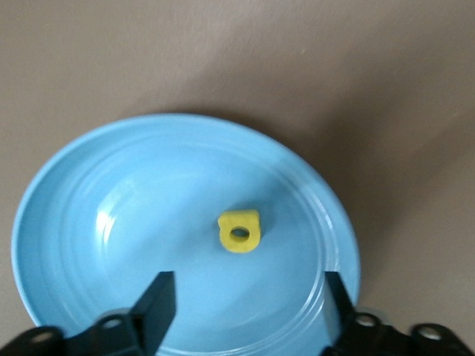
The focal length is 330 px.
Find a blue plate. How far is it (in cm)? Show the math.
Location: (97, 208)
Endpoints: (12, 237), (354, 237)
Size in the image = 354 - 12 = 342 px
Actual size ≈ 18.6 cm
Depth = focal length × actual size / size in the image = 330 × 18.6 / 342 = 17.9 cm
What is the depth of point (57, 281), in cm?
19.9
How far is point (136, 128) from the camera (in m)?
0.16
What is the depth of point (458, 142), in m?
0.19
